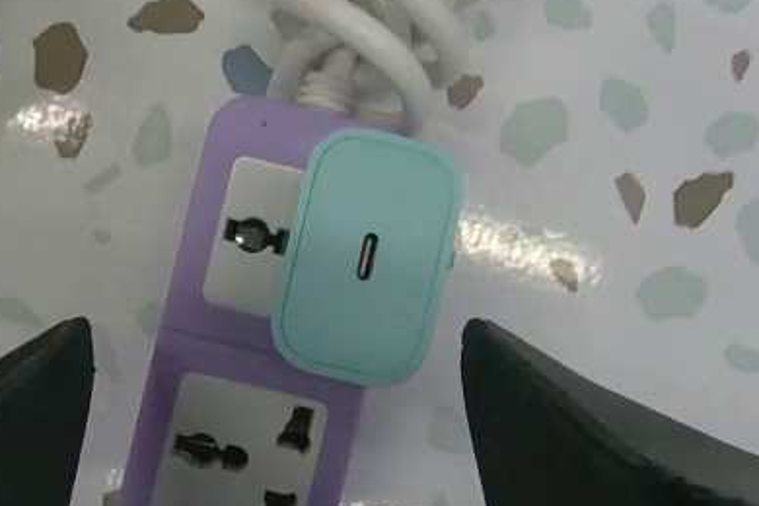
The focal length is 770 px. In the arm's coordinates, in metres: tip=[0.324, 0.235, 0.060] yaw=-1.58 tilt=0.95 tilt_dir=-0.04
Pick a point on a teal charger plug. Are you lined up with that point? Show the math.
Teal charger plug: at (368, 259)
Where the gripper would land if lowered vertically: (274, 339)
Error right in the picture ≈ 0.015 m
Error up in the picture ≈ 0.014 m
Picture right, in the arm's axes = (cos(yaw), sin(yaw)) = (cos(-1.58), sin(-1.58)) = (-0.009, -1.000)
Picture up, in the arm's axes = (-sin(yaw), cos(yaw)) = (1.000, -0.009)
Move = error right * picture right + error up * picture up = 0.015 * (-0.009, -1.000) + 0.014 * (1.000, -0.009) = (0.014, -0.015) m
Goal = tip + move = (0.324, 0.235) + (0.014, -0.015) = (0.338, 0.220) m
Distance to move = sqrt(0.014^2 + (-0.015)^2) = 0.021 m
Lined up (within 0.02 m)? 0.021 >= 0.02, so no
